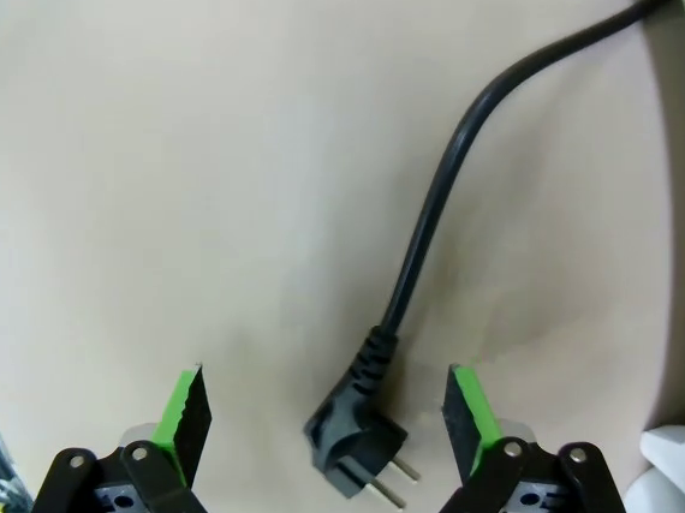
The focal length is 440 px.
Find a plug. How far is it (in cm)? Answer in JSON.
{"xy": [355, 441], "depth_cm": 15.5}
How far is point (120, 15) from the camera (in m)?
0.16
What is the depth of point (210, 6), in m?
0.15
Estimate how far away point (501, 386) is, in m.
0.16
